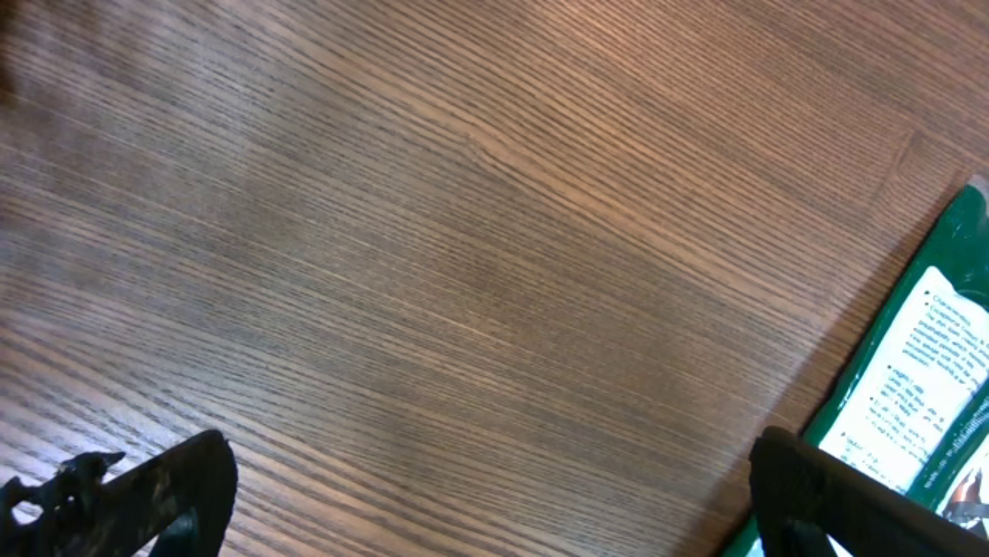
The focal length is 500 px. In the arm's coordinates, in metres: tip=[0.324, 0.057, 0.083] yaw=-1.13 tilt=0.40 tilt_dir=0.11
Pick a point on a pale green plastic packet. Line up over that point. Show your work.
Pale green plastic packet: at (901, 420)
Going straight down, the gripper lands at: (459, 348)
Error right in the image ≈ 0.199 m
Error up in the image ≈ -0.037 m
Image right, in the arm's axes = (cos(yaw), sin(yaw)) = (cos(-1.13), sin(-1.13)) = (0.427, -0.904)
Image up, in the arm's axes = (-sin(yaw), cos(yaw)) = (0.904, 0.427)
Move = error right × image right + error up × image up = 0.199 × (0.427, -0.904) + (-0.037) × (0.904, 0.427) = (0.052, -0.196) m
Goal = tip + move = (0.324, 0.057) + (0.052, -0.196) = (0.376, -0.139) m
Distance to move = √(0.052² + (-0.196)²) = 0.203 m
Lined up before moving (within 0.02 m)? 0.203 ≥ 0.02, so no
